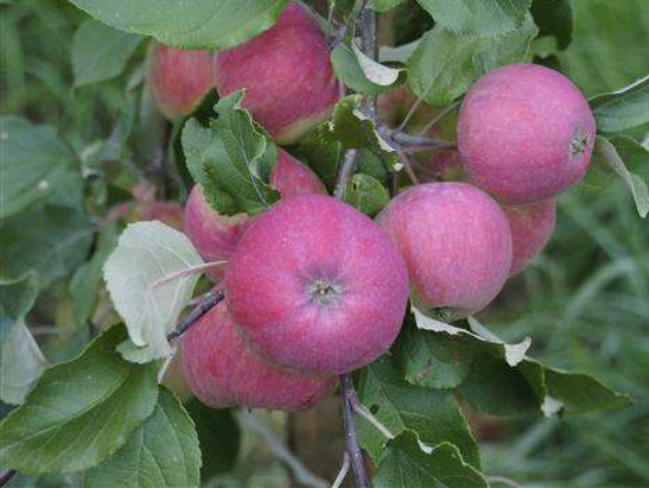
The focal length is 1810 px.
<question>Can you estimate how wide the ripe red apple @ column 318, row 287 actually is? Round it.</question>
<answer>3 in</answer>
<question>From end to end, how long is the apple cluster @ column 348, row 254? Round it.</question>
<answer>7 in</answer>
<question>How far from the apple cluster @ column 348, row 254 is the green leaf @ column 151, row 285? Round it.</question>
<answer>3 in</answer>
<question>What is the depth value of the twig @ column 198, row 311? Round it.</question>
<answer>29 in</answer>
